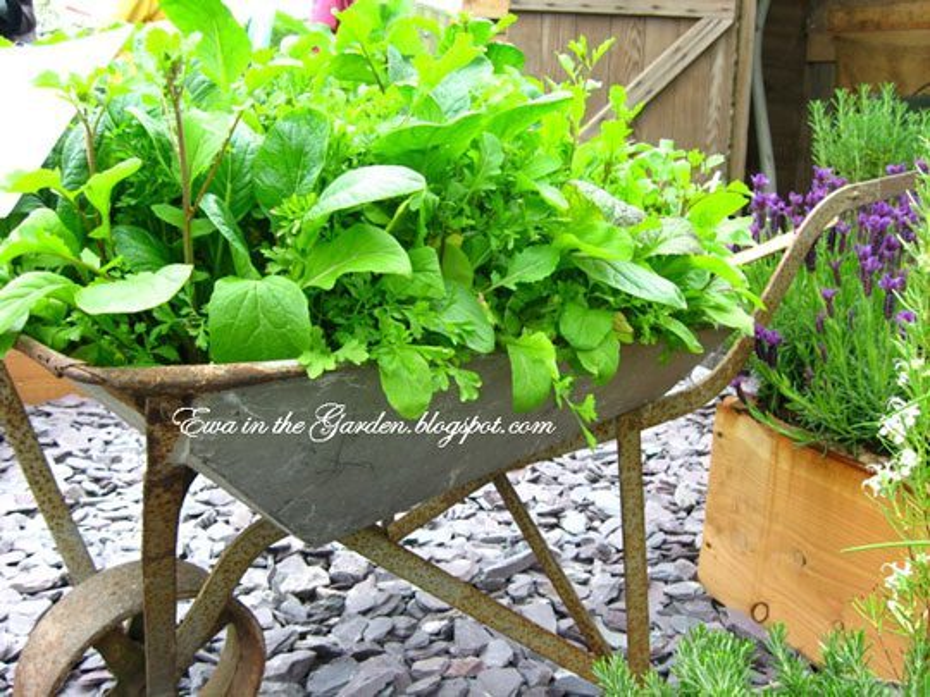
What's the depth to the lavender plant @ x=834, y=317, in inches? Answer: 76.5 inches
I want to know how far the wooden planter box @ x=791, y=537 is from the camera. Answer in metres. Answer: 1.923 metres
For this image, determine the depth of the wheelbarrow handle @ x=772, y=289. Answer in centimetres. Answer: 169.3 centimetres
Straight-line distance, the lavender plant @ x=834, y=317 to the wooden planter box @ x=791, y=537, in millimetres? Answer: 297 millimetres
